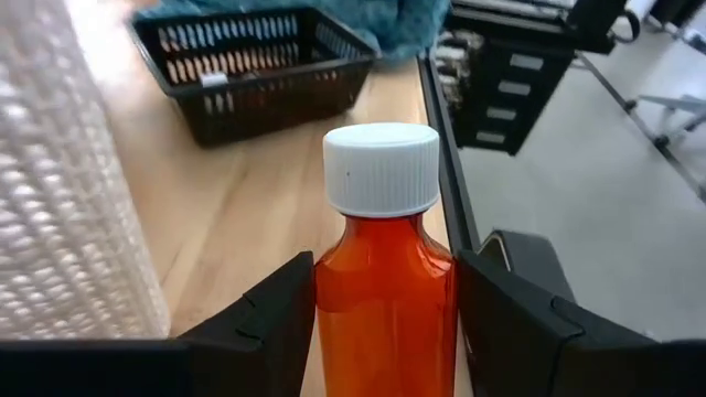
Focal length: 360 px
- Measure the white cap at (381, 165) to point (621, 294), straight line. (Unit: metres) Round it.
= 1.50
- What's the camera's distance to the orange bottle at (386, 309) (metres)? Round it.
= 0.09
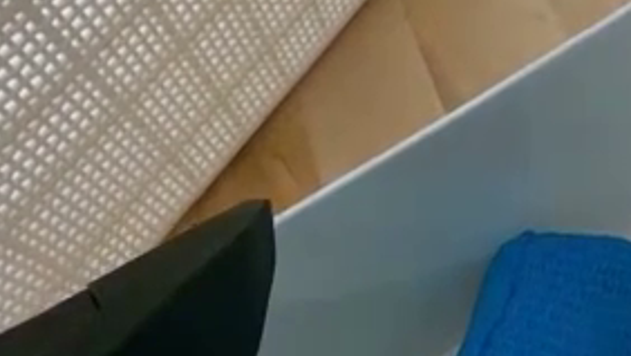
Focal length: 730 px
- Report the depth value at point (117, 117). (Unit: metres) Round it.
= 0.19
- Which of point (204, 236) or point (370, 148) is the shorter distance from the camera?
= point (204, 236)
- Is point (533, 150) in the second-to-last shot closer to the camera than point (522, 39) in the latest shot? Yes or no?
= No.
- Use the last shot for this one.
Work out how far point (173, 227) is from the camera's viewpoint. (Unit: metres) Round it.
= 0.23
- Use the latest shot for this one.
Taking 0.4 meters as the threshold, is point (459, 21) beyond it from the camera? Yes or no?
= No.
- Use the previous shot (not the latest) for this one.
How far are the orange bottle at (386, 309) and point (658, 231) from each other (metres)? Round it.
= 1.86
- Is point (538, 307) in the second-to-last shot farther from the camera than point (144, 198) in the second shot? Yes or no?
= No.
